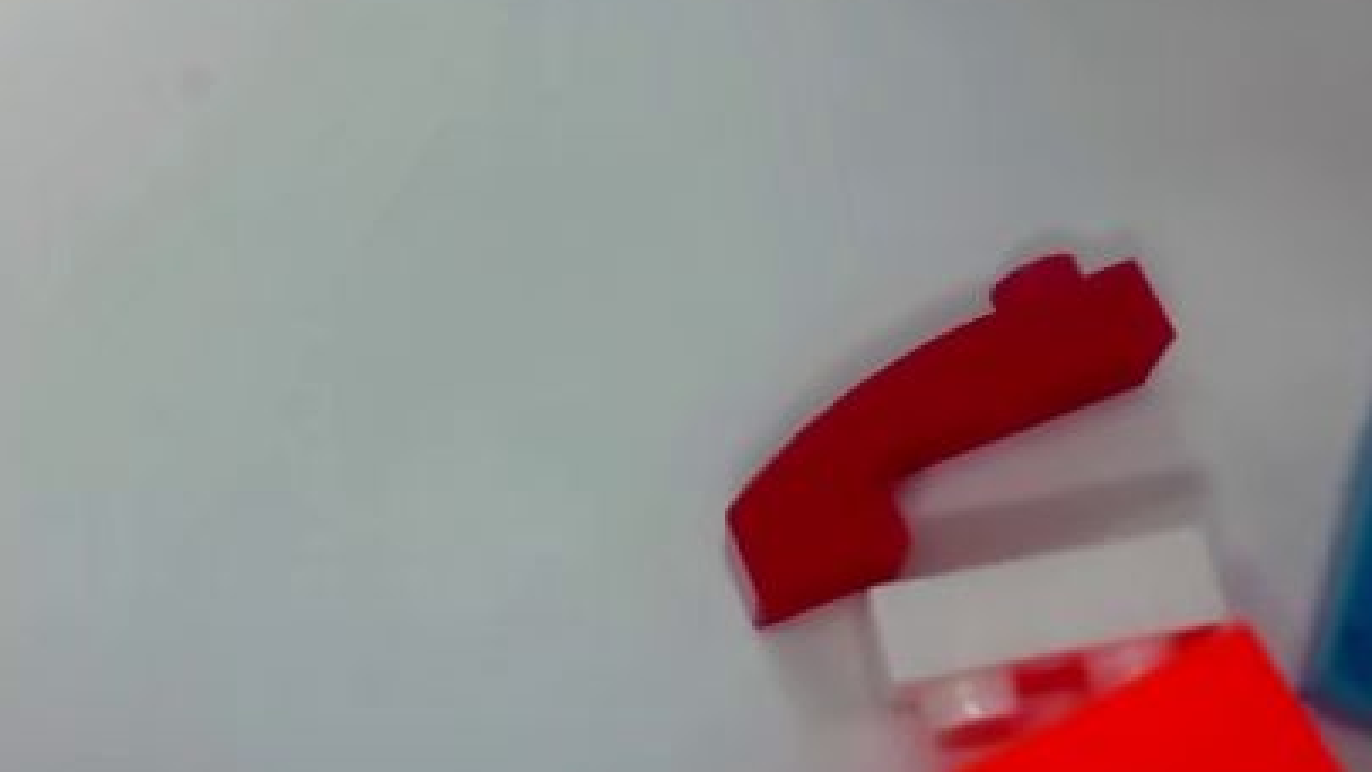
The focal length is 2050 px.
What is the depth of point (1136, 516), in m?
0.208
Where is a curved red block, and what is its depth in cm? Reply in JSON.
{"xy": [940, 441], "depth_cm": 20.0}
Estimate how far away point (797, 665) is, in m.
0.207
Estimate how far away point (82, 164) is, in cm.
23.1
